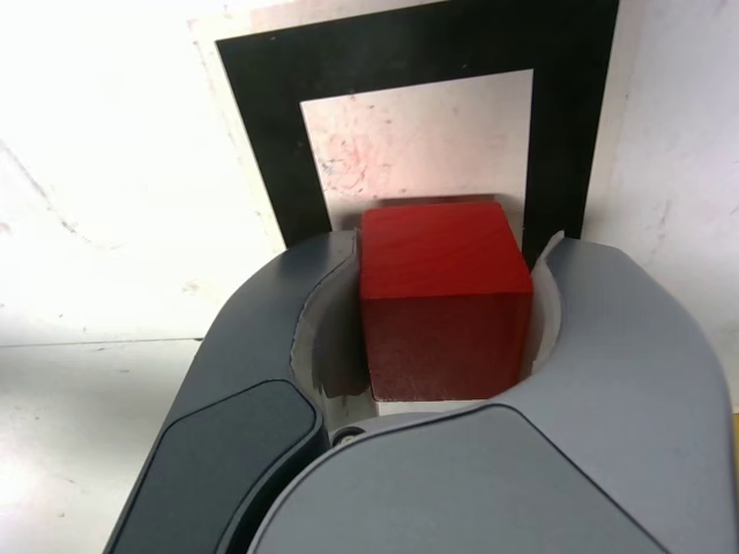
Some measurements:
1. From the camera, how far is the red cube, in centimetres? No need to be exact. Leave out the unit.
10
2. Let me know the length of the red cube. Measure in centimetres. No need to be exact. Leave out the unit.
5
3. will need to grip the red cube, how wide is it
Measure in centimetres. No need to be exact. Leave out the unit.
4
